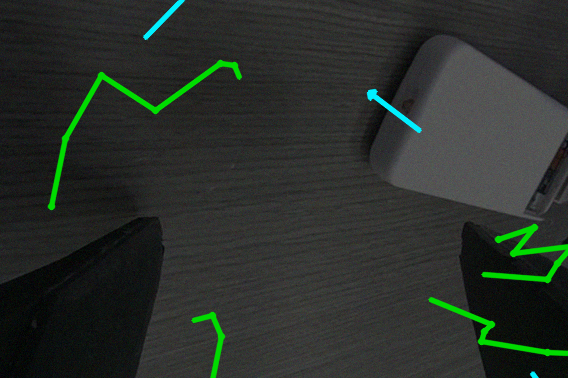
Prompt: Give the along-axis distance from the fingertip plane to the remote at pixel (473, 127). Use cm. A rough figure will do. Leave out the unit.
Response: 6

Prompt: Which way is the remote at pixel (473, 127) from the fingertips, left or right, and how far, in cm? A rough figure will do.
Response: right: 6

